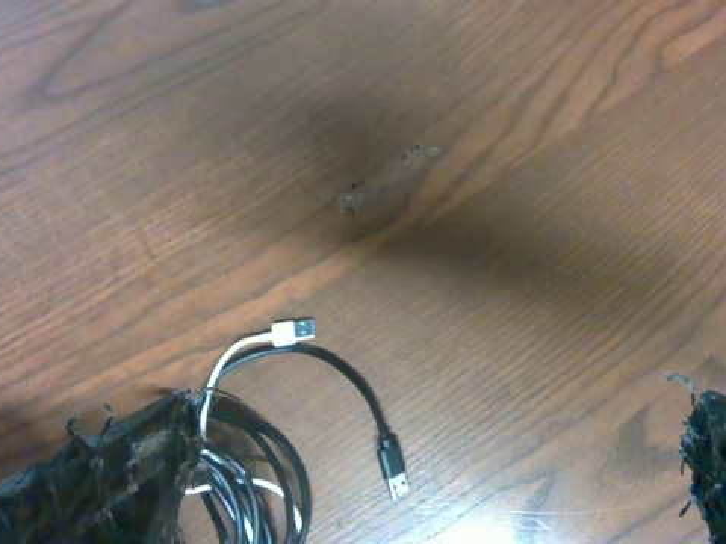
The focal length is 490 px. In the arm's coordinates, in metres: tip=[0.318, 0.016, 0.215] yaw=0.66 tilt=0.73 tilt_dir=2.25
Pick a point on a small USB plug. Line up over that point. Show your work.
Small USB plug: at (392, 455)
Going straight down, the gripper lands at: (439, 429)
Offset right in the image ≈ -0.029 m
Offset up in the image ≈ -0.016 m
Image right, in the arm's axes = (cos(yaw), sin(yaw)) = (cos(0.66), sin(0.66)) = (0.790, 0.613)
Image up, in the arm's axes = (-sin(yaw), cos(yaw)) = (-0.613, 0.790)
Move = offset right × image right + offset up × image up = -0.029 × (0.790, 0.613) + (-0.016) × (-0.613, 0.790) = (-0.013, -0.030) m
New position = tip + move = (0.318, 0.016) + (-0.013, -0.030) = (0.305, -0.014) m
Distance to move = √((-0.013)² + (-0.030)²) = 0.033 m
Lined up to begin with (within 0.02 m)? 0.033 ≥ 0.02, so no
